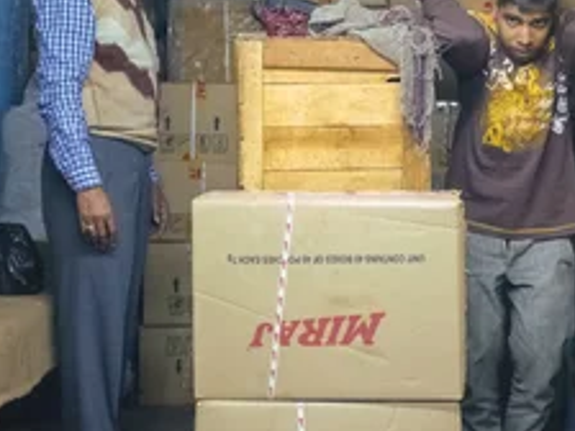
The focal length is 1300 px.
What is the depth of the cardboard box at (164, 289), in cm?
496.1
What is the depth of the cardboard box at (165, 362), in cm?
497.7
